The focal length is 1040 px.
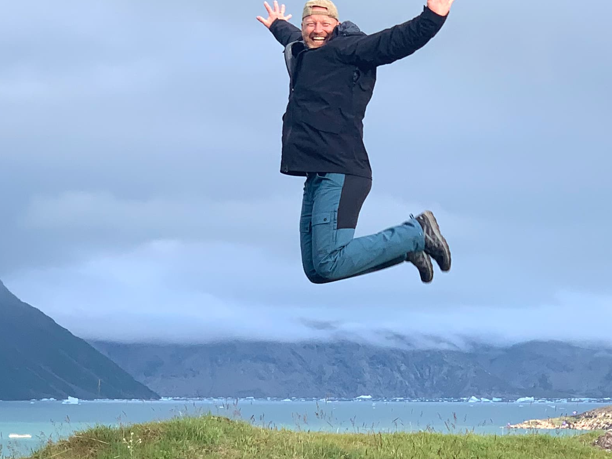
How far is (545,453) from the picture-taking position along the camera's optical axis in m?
18.4

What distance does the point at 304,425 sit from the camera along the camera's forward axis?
1980 centimetres

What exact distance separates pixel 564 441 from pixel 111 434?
31.2 feet

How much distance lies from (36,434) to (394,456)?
5926mm

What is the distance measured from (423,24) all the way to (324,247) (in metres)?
2.58

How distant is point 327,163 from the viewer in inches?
451

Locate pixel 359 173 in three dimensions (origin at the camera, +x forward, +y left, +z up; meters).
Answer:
(11.56, -0.60, 0.61)

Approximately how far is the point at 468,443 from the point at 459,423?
451 cm

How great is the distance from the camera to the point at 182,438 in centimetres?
1503

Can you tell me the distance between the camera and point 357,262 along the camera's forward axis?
451 inches

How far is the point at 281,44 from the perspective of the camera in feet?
42.3

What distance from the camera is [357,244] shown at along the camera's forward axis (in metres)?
11.5

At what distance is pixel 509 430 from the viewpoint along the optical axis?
22.7m

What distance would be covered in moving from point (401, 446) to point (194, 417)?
3497 millimetres

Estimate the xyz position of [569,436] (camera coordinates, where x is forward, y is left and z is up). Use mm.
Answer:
(21242, -5454, -4304)

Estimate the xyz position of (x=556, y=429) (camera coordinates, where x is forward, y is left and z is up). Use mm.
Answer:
(26890, -6560, -5270)

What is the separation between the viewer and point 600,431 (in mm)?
23018
